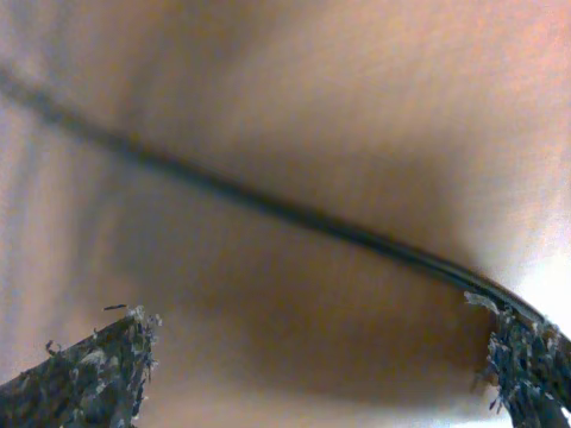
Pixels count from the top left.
The surface at (308, 328) appears at a camera distance of 10.8 centimeters.
From the viewpoint of this photo, the surface at (488, 357) is 9.6 centimeters away.
The camera sees the surface at (51, 87) at a depth of 12.5 centimeters.
The distance separating the surface at (249, 95) and the surface at (488, 357) is roughly 9.5 centimeters.
Along the camera's viewing axis, the surface at (219, 262) is 11.4 centimeters out.
